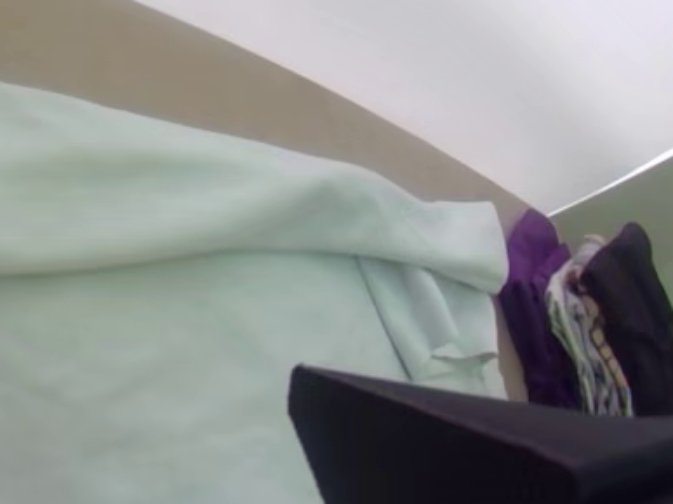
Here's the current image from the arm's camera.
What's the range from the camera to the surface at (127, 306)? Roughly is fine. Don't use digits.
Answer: Twenty-nine centimetres.
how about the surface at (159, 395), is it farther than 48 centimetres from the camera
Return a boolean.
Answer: False
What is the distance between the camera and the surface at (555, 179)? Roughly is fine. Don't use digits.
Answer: One hundred thirteen centimetres.
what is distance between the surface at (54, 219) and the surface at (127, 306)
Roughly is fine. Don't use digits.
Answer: Six centimetres.
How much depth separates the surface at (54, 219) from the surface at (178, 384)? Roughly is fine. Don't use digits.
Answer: Four centimetres.
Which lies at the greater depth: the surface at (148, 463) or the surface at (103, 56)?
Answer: The surface at (103, 56).
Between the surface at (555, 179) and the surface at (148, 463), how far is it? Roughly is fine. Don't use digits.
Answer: One hundred four centimetres.
